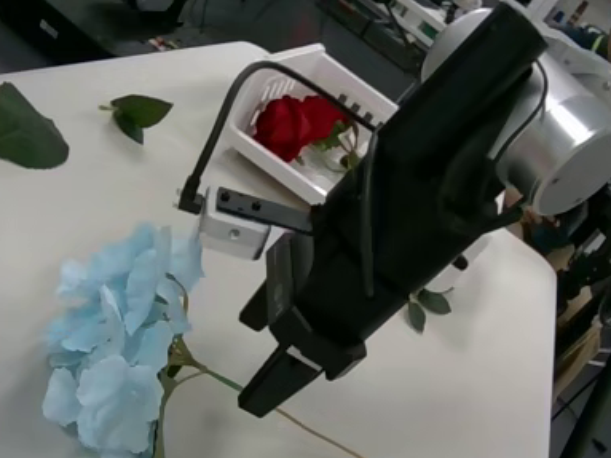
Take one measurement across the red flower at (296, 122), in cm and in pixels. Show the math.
Physical size: about 7.8 cm
Edge pixels: (274, 99), (313, 141)
Size in pixels = sqrt((313 - 274)^2 + (141 - 99)^2) = 57 px
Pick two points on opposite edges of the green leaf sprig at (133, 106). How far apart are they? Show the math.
Physical size: about 5.0 cm
Edge pixels: (122, 97), (155, 124)
Size in pixels = sqrt((155 - 122)^2 + (124 - 97)^2) = 43 px
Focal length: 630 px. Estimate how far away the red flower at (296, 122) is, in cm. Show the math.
Depth = focal length * physical size / size in pixels = 630 * 7.8 / 57 = 86.2 cm
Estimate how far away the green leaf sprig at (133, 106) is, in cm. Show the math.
Depth = focal length * physical size / size in pixels = 630 * 5.0 / 43 = 73.3 cm
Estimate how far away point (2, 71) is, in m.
2.11
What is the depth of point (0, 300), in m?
0.46
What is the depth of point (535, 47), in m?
0.32
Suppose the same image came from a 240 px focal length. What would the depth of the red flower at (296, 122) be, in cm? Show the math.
Depth = focal length * physical size / size in pixels = 240 * 7.8 / 57 = 32.8 cm
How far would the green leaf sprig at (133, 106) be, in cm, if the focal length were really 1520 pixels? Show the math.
Depth = focal length * physical size / size in pixels = 1520 * 5.0 / 43 = 176.7 cm
